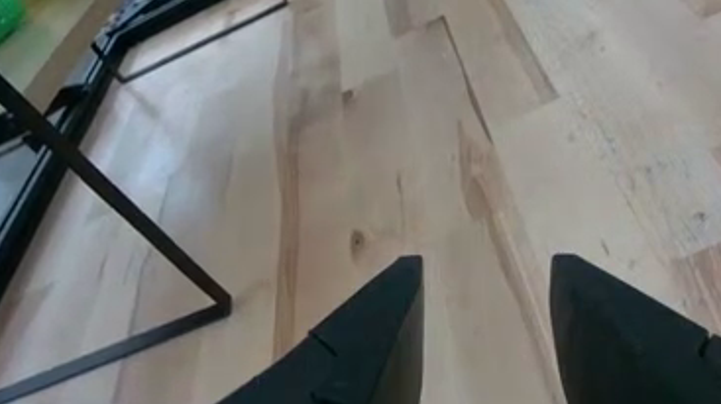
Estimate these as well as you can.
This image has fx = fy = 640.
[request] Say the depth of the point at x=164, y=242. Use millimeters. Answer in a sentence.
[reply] Judging by eye, the point at x=164, y=242 is 305 mm from the camera.
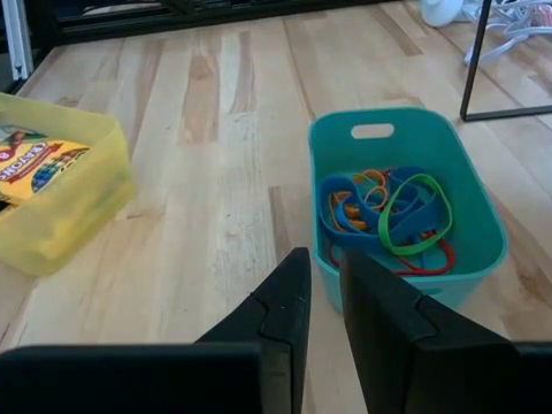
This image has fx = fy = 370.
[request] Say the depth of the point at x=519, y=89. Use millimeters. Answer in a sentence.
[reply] Judging by eye, the point at x=519, y=89 is 392 mm from the camera.
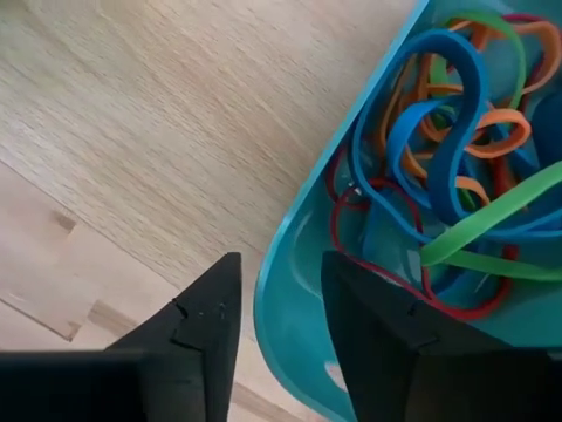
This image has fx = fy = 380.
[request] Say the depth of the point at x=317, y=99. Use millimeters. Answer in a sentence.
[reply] Judging by eye, the point at x=317, y=99 is 293 mm from the camera.
